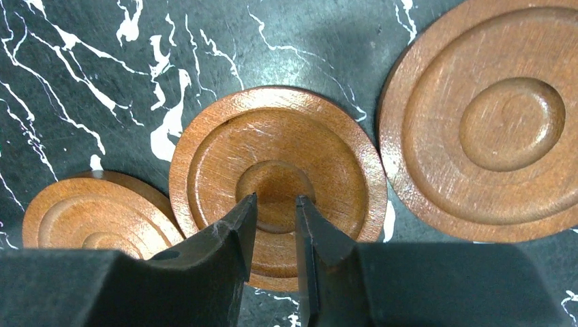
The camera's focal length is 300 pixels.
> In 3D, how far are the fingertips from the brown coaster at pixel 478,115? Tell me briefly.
Right now, the brown coaster at pixel 478,115 is 0.101m from the gripper tips.
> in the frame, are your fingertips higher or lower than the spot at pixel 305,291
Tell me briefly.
The fingertips are higher in the frame.
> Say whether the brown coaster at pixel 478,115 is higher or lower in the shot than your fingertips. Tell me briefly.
In the shot, the brown coaster at pixel 478,115 appears higher than the fingertips.
